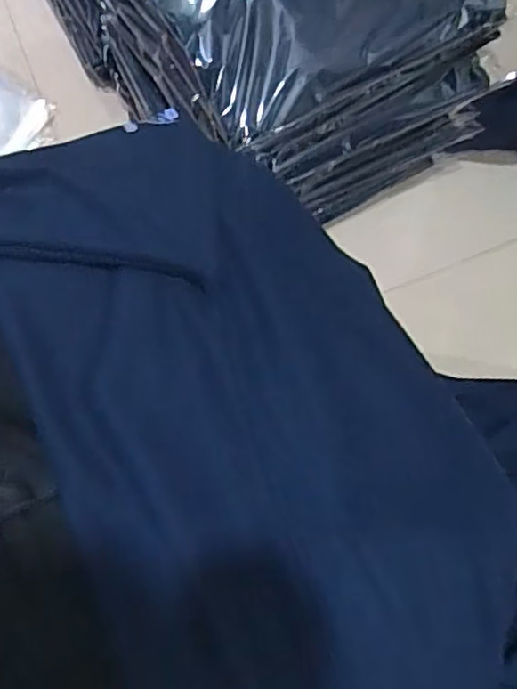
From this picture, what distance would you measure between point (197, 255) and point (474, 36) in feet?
1.33

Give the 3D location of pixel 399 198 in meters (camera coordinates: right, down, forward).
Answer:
(0.175, -0.184, 0.809)

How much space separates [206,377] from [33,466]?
0.11 m

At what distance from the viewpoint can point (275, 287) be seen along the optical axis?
407mm

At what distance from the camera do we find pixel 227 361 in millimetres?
402

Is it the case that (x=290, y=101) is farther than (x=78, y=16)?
No

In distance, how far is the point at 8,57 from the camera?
817 mm

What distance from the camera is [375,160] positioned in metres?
0.71

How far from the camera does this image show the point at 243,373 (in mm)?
402

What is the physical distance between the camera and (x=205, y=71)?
0.58 m

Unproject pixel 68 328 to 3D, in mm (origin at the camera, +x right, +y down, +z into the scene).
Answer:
(-114, -11, 391)

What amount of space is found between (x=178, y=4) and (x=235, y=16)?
62mm

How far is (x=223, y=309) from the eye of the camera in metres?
0.40

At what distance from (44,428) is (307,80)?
1.261ft

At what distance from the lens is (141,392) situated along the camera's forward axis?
0.40 meters

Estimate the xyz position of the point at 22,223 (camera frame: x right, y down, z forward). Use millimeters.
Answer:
(-147, -76, 394)

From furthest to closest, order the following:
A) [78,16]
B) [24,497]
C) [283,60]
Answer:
[78,16] > [283,60] > [24,497]

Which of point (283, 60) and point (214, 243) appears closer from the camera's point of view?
point (214, 243)

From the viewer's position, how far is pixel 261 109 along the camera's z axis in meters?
0.58

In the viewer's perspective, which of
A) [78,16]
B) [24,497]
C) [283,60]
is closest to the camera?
[24,497]

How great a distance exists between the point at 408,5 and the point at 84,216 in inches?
15.26

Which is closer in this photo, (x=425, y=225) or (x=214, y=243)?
(x=214, y=243)

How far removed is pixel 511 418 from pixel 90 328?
18.21 inches
